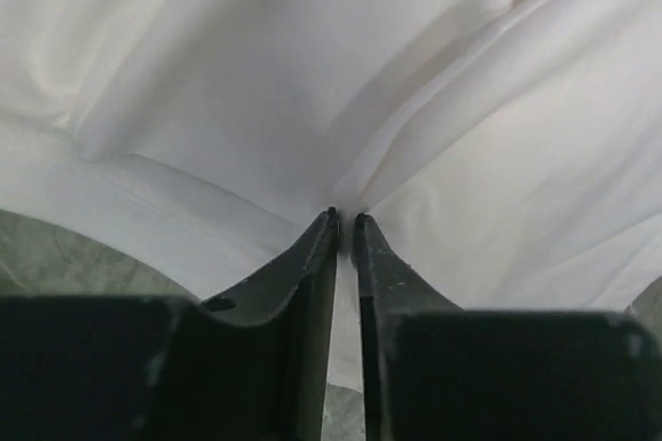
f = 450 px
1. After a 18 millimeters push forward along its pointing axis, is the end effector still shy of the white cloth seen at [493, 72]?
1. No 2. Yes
2. Yes
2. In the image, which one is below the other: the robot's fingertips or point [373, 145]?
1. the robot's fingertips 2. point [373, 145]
1. the robot's fingertips
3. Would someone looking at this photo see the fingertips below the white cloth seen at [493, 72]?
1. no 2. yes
2. yes
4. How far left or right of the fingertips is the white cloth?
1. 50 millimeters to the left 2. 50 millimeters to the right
2. 50 millimeters to the right
